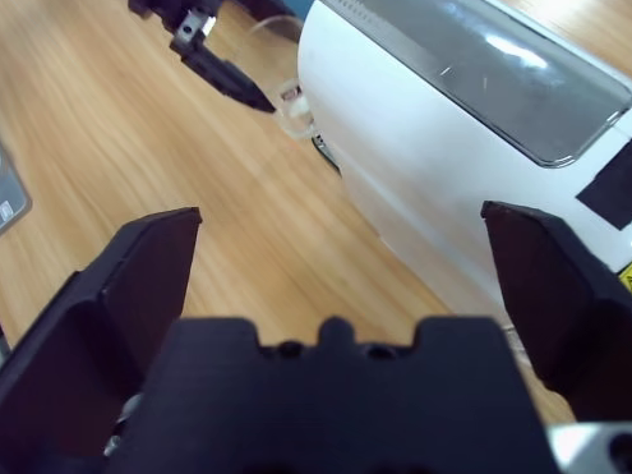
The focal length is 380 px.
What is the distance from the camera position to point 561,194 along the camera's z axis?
0.139 metres

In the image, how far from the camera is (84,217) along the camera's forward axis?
17.82 inches

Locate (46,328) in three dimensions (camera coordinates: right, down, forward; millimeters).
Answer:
(-46, 16, 67)

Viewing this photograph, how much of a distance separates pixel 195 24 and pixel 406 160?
0.204 metres

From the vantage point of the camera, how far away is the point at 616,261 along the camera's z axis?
0.133 m

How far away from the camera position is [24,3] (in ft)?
1.953

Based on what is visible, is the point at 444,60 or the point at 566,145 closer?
the point at 566,145

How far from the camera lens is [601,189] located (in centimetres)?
13.3

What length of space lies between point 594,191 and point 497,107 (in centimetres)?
4.9

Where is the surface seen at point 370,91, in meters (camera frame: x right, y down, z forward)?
(0.027, -0.072, 0.186)

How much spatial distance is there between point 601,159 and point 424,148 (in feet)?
0.227

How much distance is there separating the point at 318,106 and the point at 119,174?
1.075 ft

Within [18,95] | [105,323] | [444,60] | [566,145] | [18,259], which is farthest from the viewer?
[18,95]

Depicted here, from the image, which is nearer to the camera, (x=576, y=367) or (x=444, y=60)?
(x=576, y=367)

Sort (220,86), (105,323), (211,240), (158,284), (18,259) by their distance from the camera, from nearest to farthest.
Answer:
(105,323) → (158,284) → (220,86) → (211,240) → (18,259)

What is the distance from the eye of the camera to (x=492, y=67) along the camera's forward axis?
0.155m

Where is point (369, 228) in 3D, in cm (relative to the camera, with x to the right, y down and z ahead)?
(5.3, -0.9, 37.5)

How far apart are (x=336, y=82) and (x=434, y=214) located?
0.088 m

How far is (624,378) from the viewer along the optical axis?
0.066 metres

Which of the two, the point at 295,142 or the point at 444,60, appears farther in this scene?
the point at 295,142

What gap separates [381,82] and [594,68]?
8.9 centimetres

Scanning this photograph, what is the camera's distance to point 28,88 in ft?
1.759

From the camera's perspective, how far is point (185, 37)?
285 millimetres
